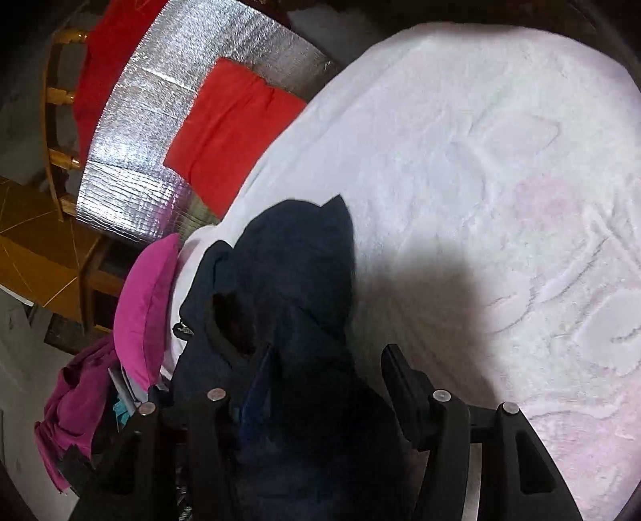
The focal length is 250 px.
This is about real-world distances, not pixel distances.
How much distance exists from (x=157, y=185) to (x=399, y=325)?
2.983 feet

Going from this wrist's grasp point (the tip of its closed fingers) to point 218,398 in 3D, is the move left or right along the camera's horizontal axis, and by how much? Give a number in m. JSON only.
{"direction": "left", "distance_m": 0.036}

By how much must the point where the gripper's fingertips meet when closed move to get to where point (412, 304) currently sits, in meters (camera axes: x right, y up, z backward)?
(0.047, 0.024, 0.000)

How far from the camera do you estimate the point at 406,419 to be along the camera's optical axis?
0.070 meters

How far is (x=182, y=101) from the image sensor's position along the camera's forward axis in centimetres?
50.6

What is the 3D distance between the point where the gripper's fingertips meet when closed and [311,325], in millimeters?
16

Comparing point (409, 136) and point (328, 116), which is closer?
point (409, 136)

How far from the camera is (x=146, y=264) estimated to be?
446 millimetres

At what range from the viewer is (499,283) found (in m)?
0.097

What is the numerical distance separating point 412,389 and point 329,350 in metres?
0.053

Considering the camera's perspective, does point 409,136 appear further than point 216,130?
No

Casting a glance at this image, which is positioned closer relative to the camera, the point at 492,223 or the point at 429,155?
the point at 492,223

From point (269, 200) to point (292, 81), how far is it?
509mm

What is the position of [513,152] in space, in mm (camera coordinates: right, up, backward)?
(113, 77, -100)

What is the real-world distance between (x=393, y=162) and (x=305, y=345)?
0.151 meters

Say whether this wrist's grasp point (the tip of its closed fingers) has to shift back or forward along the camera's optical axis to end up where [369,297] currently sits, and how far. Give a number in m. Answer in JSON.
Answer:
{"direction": "forward", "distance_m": 0.023}

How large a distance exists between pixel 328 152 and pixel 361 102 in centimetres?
8.7

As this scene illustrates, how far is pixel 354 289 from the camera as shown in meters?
0.166

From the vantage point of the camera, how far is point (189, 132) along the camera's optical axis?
0.543 m

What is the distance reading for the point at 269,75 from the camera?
1.676 feet

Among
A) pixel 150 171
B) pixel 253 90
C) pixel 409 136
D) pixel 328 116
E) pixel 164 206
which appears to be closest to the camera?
pixel 409 136

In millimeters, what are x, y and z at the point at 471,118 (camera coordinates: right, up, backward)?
(107, 118, -126)

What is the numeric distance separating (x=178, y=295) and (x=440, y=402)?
1.852ft

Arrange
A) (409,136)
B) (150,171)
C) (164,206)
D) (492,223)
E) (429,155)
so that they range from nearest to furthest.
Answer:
1. (492,223)
2. (429,155)
3. (409,136)
4. (150,171)
5. (164,206)

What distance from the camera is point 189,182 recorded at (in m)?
0.615

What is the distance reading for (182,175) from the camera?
24.33 inches

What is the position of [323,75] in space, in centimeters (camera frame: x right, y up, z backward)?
(-0.3, 61.6, -54.8)
